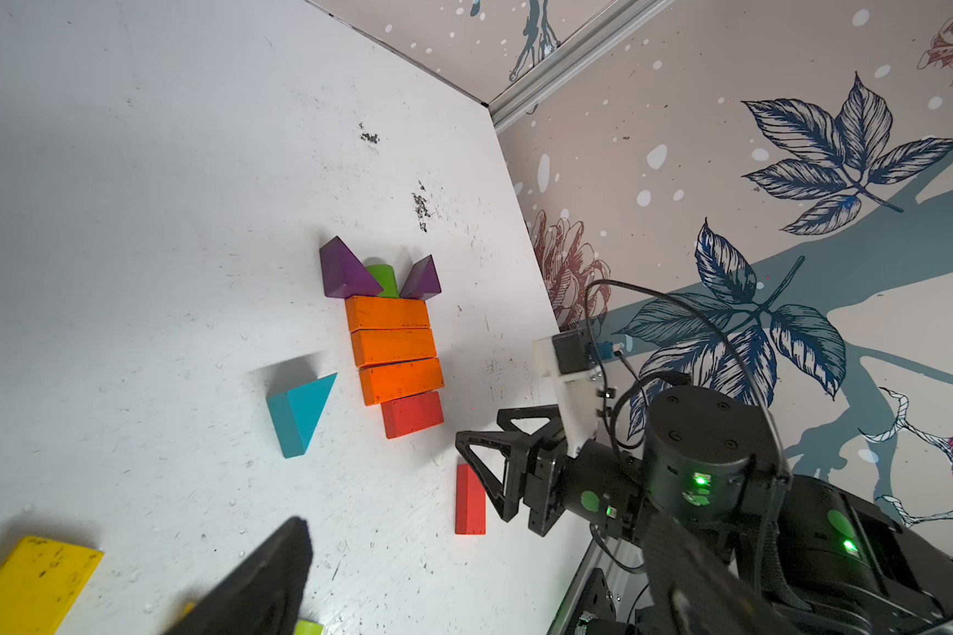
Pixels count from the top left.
fingertip-to-red block at (x=411, y=415) distance: 25.1 cm
fingertip plane to the teal triangle: 13.1 cm
required lateral move for the teal triangle: left
